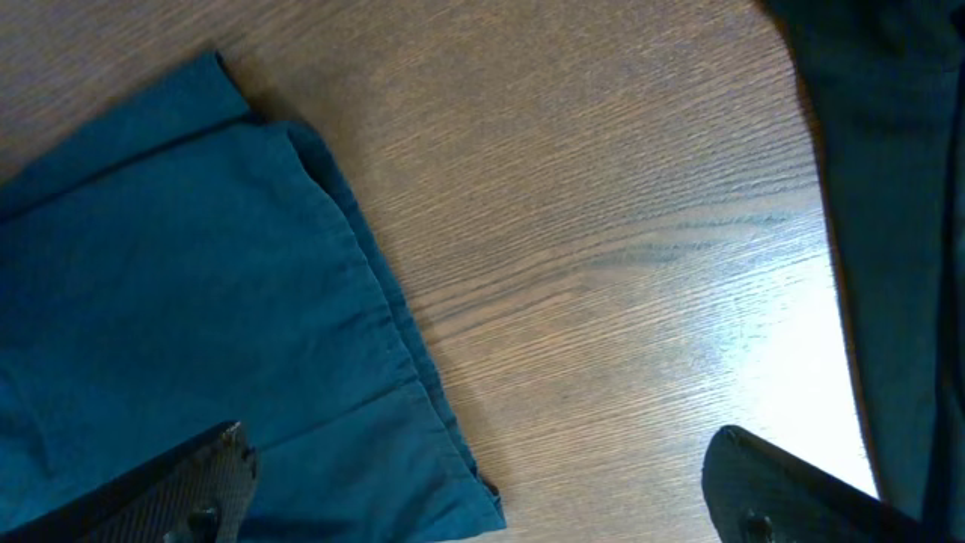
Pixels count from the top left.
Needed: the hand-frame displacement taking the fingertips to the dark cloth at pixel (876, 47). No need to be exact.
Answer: 0.16 m right / 0.07 m up / 0.15 m forward
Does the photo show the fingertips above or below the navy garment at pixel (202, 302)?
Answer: Below
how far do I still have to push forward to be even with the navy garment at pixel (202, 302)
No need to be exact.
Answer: 0.18 m
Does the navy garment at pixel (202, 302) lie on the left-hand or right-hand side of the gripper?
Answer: Left
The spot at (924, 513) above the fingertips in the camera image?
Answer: No
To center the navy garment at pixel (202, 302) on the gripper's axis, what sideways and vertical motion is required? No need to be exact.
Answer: 0.16 m left / 0.07 m down
